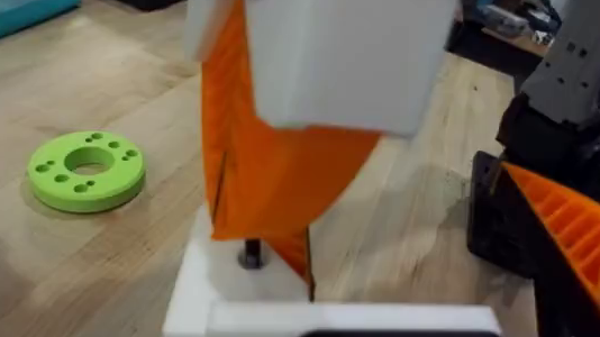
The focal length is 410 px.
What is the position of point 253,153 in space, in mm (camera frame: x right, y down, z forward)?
(-13, -4, 112)

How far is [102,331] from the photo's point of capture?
26.8 centimetres

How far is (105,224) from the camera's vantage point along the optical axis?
0.33 m

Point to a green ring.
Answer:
(87, 169)

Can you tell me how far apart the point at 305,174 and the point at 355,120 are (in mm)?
23

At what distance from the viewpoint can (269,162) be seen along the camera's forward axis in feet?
0.35

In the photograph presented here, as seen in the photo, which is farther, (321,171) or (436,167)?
(436,167)

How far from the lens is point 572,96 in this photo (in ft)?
1.15

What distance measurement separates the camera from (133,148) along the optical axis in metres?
0.37

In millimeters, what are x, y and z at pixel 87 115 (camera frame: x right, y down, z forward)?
(-221, -55, 427)

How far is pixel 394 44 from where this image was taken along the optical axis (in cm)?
8.4

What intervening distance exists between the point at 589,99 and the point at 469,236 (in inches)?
6.48

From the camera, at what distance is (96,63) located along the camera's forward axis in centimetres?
50.7

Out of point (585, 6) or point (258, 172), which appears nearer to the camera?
point (258, 172)

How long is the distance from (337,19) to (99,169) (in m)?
0.35

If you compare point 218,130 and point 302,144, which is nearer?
point 302,144

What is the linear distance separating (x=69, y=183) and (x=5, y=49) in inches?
10.70

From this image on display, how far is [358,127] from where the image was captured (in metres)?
0.09
